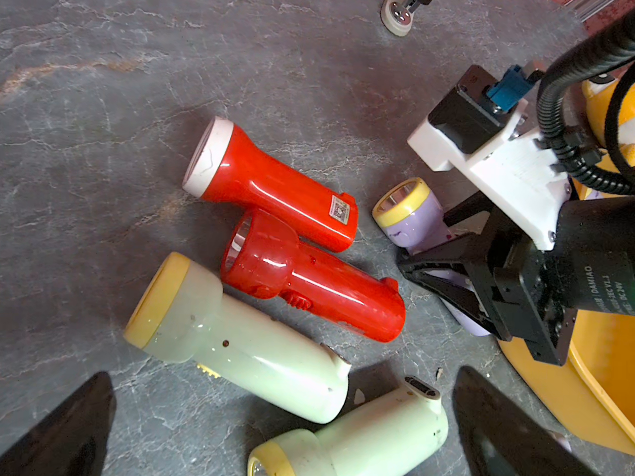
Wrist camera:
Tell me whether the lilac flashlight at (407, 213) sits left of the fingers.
No.

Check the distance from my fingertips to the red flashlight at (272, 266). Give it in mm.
93 millimetres.

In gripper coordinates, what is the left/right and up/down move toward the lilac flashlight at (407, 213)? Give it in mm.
Right: 88 millimetres and down: 34 millimetres.

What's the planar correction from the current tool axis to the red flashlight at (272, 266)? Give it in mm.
Left: 6 millimetres and down: 30 millimetres.

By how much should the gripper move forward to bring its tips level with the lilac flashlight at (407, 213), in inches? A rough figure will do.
6 inches.

